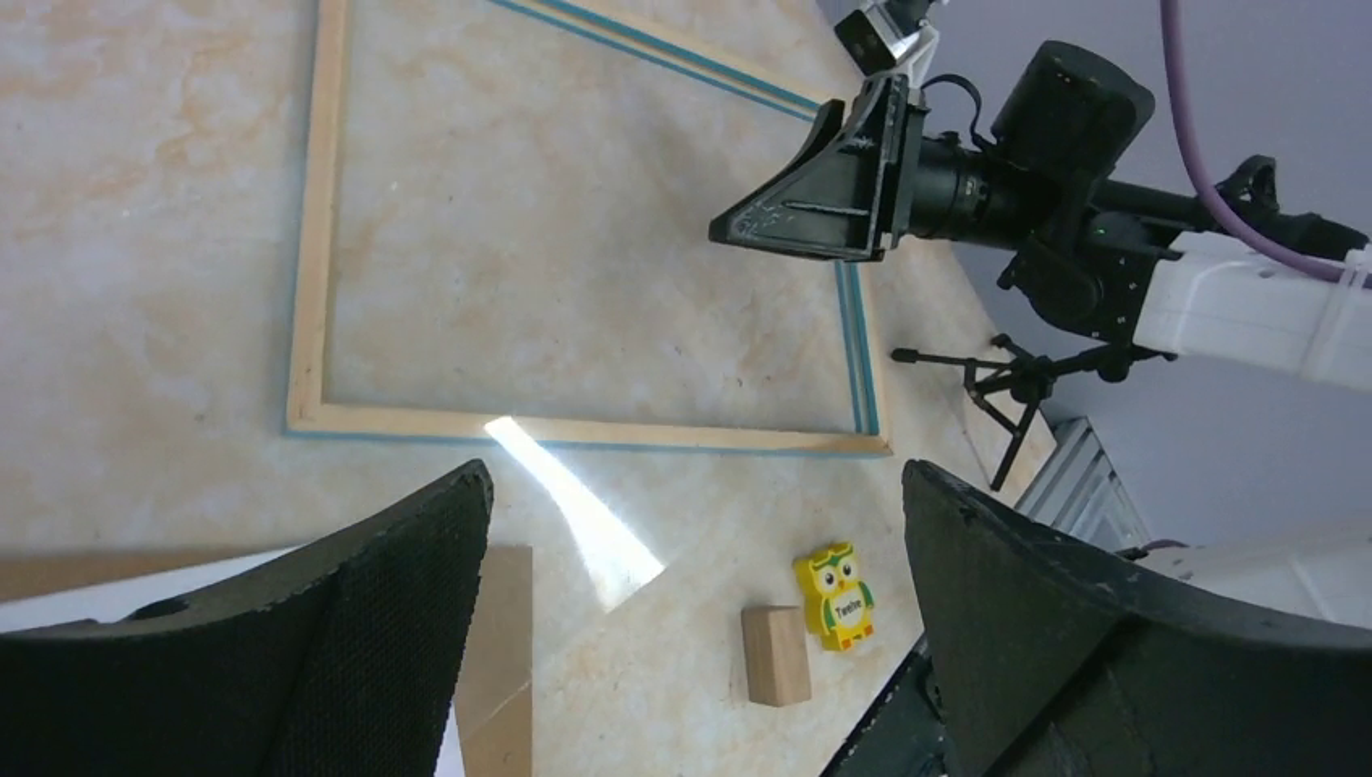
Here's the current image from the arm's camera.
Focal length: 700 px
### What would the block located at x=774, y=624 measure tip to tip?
6.2 cm.

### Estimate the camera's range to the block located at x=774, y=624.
45.9 cm.

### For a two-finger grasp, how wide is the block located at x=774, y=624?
4.0 cm.

